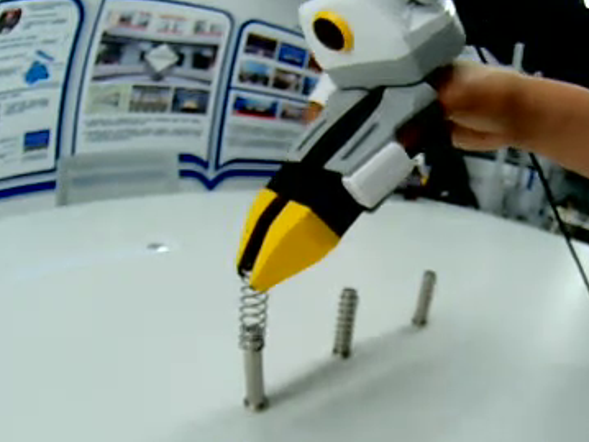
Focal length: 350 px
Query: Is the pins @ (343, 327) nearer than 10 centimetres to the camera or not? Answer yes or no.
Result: No
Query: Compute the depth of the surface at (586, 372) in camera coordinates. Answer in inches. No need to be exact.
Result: ~9 inches
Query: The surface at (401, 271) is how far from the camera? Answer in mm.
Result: ~503 millimetres
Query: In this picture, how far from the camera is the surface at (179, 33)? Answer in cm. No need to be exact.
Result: ~198 centimetres
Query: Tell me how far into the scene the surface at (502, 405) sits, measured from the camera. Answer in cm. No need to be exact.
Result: ~20 centimetres
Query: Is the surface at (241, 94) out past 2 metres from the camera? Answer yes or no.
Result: Yes
